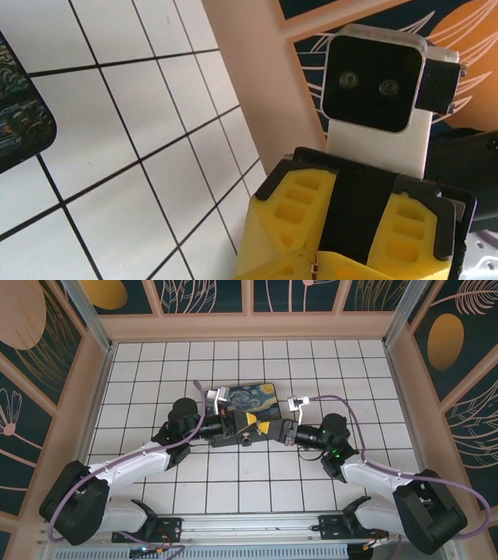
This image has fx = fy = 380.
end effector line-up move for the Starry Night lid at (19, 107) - 6 inches to the left, then 0 inches up
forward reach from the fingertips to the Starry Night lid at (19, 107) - 4 inches
